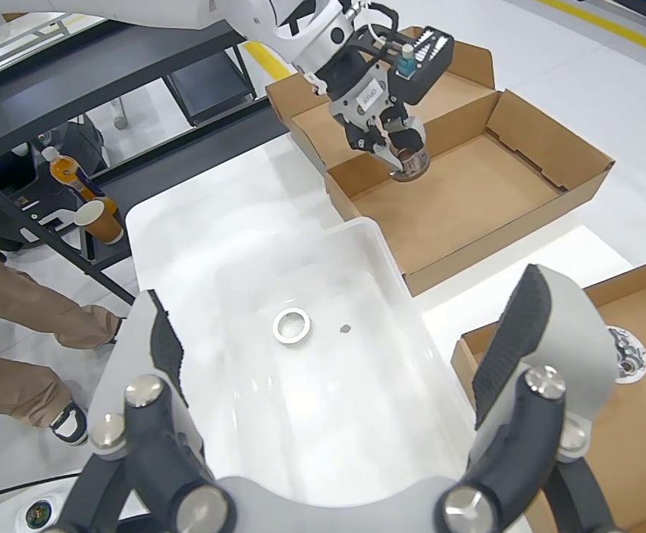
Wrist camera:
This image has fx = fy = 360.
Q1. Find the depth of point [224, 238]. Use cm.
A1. It's 56.1cm away.

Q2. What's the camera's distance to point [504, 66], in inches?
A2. Maybe 56.8in.

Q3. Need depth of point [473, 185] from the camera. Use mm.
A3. I'd say 519mm.

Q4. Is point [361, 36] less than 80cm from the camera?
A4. yes

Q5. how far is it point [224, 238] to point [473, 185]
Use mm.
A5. It's about 387mm.

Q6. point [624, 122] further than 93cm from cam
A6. yes

